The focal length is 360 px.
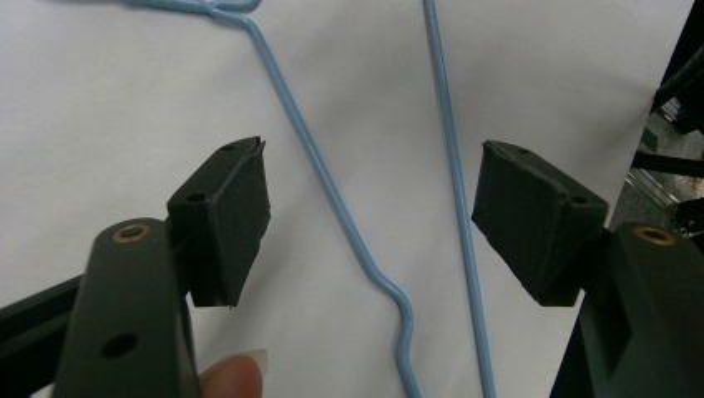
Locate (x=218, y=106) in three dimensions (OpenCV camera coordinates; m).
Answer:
(-0.057, -0.040, 0.154)

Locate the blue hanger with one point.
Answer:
[324, 178]

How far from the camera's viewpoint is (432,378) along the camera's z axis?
0.150m

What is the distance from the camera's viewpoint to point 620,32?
0.261m

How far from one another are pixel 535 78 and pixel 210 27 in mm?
188

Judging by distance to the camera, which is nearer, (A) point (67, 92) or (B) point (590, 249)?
(B) point (590, 249)

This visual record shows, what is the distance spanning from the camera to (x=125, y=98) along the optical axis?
143mm

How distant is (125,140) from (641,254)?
0.163m

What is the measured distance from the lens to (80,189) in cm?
12.9

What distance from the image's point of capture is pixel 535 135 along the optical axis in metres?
0.208

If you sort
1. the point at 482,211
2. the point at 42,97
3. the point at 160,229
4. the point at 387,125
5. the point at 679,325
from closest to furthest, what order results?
the point at 679,325 → the point at 160,229 → the point at 482,211 → the point at 42,97 → the point at 387,125

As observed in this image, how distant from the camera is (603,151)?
0.222 m

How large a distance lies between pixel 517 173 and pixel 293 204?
0.091 metres

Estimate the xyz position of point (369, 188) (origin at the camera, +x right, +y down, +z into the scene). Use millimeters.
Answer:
(8, -5, 166)

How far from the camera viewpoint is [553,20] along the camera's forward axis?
0.242 meters

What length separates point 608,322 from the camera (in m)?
0.071

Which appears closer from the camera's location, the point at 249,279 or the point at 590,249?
the point at 590,249
